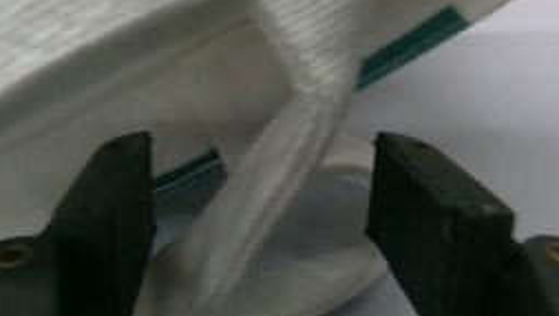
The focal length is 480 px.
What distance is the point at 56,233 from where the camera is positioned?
0.068 metres

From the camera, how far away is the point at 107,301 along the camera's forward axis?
0.238ft

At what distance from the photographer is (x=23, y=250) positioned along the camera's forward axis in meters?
0.063

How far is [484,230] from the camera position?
72mm

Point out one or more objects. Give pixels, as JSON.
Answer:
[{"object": "white strap", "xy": [288, 155]}]

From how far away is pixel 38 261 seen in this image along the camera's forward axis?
61 millimetres

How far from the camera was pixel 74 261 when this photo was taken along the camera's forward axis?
0.228ft
